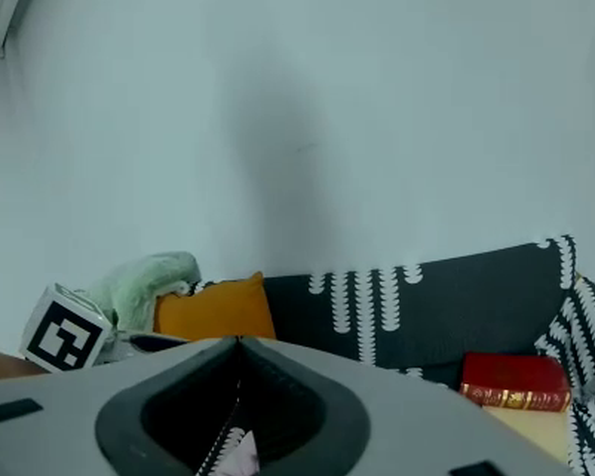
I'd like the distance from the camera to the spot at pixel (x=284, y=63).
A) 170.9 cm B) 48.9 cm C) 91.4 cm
B)
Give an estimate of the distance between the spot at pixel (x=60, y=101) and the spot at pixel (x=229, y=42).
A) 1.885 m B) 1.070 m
B)
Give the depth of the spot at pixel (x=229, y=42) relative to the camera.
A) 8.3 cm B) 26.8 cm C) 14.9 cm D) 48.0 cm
D)
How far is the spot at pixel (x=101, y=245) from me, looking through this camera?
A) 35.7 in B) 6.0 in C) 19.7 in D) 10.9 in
A)
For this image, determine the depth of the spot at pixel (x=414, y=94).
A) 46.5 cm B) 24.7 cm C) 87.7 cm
A)
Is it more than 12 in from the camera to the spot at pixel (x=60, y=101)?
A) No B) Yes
B)
